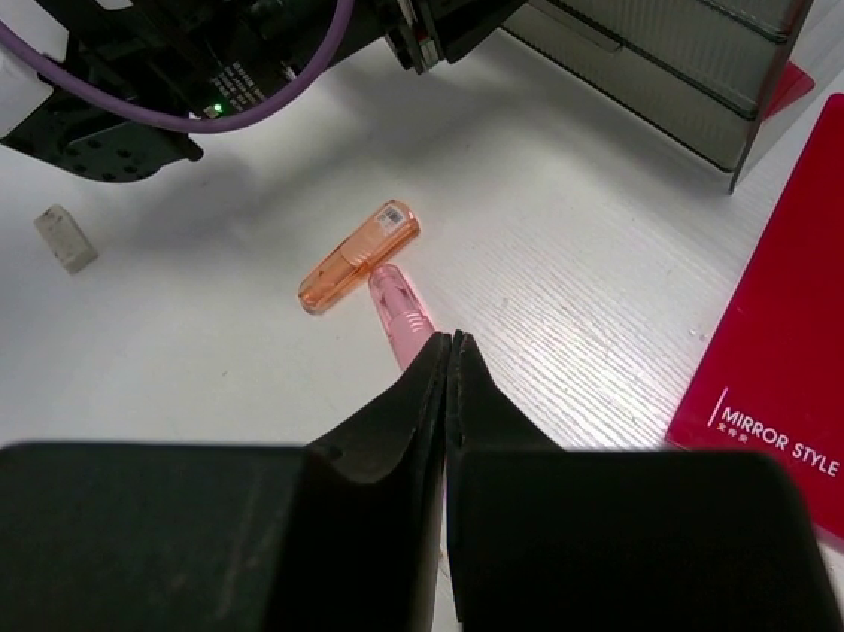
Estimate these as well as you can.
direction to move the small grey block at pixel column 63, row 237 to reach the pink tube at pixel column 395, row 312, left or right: right
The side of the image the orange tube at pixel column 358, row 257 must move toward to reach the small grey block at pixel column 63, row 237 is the left.
